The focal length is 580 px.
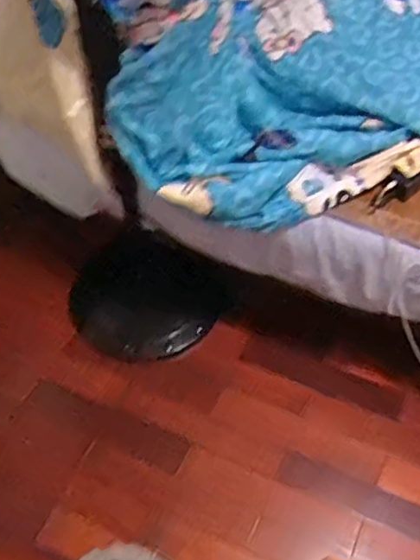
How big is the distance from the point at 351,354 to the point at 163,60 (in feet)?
3.094

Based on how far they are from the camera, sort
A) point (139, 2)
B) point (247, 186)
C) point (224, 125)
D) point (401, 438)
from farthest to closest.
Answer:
point (401, 438), point (224, 125), point (247, 186), point (139, 2)

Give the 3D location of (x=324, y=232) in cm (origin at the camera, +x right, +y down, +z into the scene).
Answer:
(25.1, -9.9, 126.6)

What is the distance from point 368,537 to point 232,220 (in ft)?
2.645

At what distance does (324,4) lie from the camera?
1.495 m

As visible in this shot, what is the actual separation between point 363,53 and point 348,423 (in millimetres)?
962

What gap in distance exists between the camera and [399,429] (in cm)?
157.4

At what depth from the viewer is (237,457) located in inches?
61.83

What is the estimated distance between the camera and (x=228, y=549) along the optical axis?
134.1 centimetres

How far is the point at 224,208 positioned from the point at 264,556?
0.813 m

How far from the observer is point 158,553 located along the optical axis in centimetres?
135.2

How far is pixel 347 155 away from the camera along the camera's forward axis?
1.271 meters

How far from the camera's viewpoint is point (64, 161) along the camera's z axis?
1562 millimetres

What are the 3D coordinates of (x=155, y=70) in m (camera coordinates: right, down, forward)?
(-0.099, -0.388, 1.128)

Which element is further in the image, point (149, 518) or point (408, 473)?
point (408, 473)

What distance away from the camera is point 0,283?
72.89 inches

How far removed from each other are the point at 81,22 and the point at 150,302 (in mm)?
873

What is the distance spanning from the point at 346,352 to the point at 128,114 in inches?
34.75

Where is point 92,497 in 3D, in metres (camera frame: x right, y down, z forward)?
(-0.287, 0.534, 1.393)

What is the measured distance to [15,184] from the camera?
5.520 ft

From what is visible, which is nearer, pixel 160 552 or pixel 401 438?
pixel 160 552

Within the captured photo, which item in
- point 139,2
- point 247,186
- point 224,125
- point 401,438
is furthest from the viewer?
point 401,438
